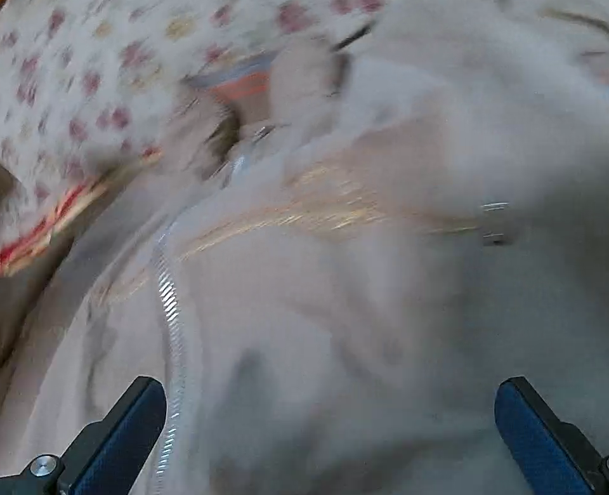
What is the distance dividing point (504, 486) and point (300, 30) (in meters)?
0.331

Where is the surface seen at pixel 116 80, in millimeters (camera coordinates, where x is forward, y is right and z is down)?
(343, -194, -173)

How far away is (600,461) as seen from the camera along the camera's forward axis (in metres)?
0.055

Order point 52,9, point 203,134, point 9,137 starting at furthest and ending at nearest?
point 9,137, point 52,9, point 203,134

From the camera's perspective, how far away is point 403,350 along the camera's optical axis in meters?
0.115

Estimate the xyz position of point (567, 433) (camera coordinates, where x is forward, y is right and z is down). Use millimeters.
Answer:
(66, 59, 41)

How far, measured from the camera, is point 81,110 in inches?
14.33

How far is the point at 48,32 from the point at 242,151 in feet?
1.072

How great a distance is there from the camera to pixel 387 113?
0.152 m

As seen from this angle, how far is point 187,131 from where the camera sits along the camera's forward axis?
30.2 centimetres

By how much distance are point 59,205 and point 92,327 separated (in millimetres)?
328

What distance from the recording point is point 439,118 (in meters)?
0.136

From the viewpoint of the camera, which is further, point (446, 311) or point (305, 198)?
point (305, 198)

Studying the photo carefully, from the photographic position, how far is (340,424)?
105 millimetres

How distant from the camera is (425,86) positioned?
0.148 metres

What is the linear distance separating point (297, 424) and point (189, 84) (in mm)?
300

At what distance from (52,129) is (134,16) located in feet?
0.555

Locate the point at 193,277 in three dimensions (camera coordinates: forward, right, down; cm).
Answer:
(16.1, -4.7, 1.2)

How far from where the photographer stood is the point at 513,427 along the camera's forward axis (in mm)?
83

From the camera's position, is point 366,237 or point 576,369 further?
point 366,237

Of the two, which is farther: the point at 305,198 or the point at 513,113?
the point at 305,198

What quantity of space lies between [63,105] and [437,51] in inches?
16.05

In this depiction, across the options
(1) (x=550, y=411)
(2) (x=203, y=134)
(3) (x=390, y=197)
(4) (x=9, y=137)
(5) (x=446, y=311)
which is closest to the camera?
(1) (x=550, y=411)
